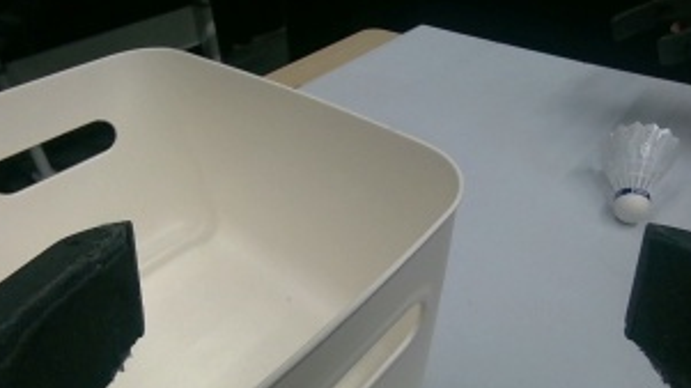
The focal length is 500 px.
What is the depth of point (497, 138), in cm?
51.8
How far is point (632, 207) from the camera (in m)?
0.389
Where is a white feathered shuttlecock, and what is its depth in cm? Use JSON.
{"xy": [641, 143], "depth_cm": 40.6}
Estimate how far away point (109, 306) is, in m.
0.074
